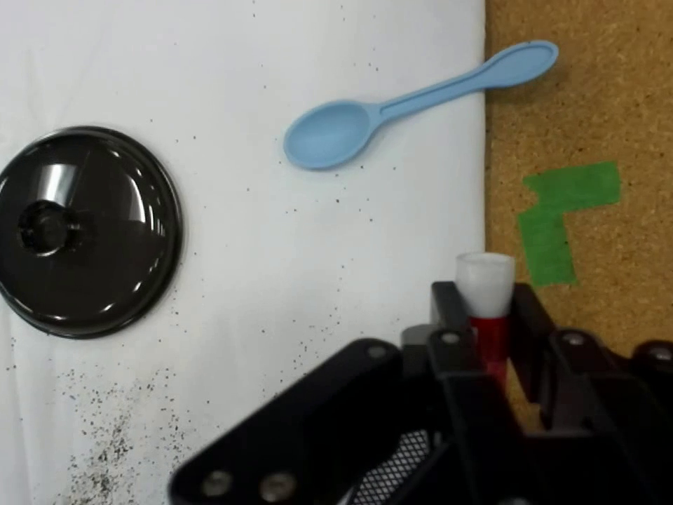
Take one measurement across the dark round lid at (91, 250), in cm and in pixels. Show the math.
Actual size ~ 11.8 cm
Edges: (37, 140), (128, 323)
Size in pixels = sqrt((128 - 37)**2 + (323 - 140)**2) = 204 px
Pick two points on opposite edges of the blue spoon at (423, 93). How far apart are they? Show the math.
Actual size ~ 14.4 cm
Edges: (286, 153), (547, 41)
Size in pixels = sqrt((547 - 286)**2 + (153 - 41)**2) = 284 px
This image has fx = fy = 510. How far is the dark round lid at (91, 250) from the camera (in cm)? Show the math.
Distance = focal length * actual size / size in pixels = 510 * 11.8 / 204 = 29.5 cm
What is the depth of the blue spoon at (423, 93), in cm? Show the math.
Distance = focal length * actual size / size in pixels = 510 * 14.4 / 284 = 25.9 cm
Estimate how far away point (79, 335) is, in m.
0.291
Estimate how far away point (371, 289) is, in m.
0.274
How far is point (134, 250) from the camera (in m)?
0.285
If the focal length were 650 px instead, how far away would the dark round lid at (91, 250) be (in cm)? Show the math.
Distance = focal length * actual size / size in pixels = 650 * 11.8 / 204 = 37.6 cm
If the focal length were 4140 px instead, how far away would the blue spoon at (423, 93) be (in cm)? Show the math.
Distance = focal length * actual size / size in pixels = 4140 * 14.4 / 284 = 209.9 cm
